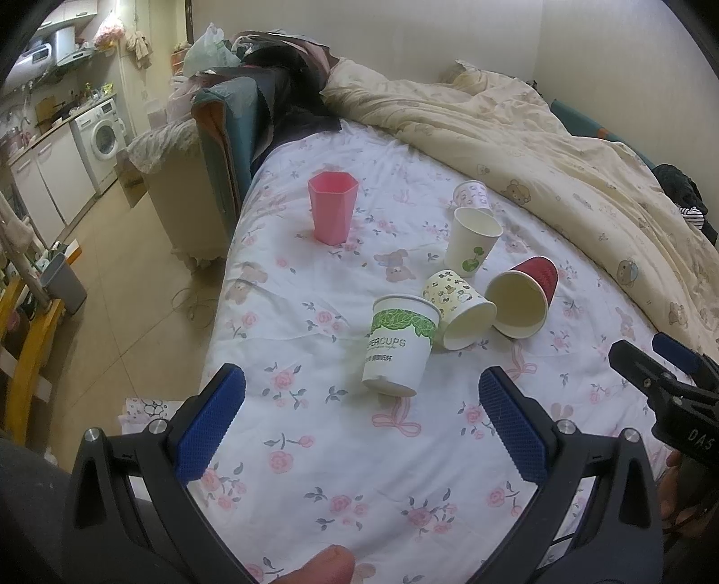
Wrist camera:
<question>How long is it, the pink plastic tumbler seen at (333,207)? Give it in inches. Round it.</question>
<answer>4 inches</answer>
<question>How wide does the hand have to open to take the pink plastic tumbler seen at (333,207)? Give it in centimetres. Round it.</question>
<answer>6 centimetres</answer>
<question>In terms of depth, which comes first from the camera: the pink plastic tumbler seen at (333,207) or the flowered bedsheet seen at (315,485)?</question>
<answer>The flowered bedsheet</answer>
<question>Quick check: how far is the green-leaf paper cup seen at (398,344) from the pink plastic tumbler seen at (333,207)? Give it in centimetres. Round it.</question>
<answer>21 centimetres</answer>
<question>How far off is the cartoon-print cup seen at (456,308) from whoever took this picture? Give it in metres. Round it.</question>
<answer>0.27 metres</answer>
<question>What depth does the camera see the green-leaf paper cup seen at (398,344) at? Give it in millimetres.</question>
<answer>235 millimetres</answer>
